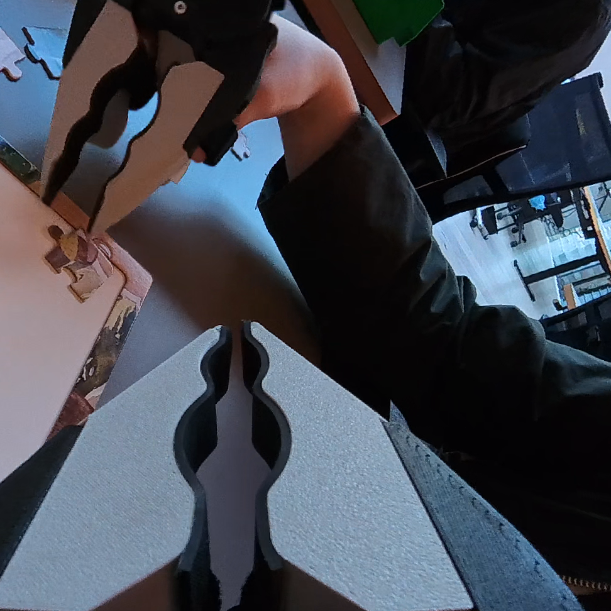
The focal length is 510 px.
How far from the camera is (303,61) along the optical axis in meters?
0.333

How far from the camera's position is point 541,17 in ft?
3.460

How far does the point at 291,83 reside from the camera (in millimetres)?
329

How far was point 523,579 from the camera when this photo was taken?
6.8cm

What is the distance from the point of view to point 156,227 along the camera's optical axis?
0.345 m

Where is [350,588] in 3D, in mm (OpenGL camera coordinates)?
(6, -38, -64)

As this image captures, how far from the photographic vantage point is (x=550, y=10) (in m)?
1.047

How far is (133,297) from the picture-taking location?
30.6cm

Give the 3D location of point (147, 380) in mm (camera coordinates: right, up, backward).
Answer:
(-35, -16, -103)

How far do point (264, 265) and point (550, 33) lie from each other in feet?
2.929

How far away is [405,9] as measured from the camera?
843 mm

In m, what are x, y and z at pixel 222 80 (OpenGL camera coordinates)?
(-0.045, 0.109, -0.265)

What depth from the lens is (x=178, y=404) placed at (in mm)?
97
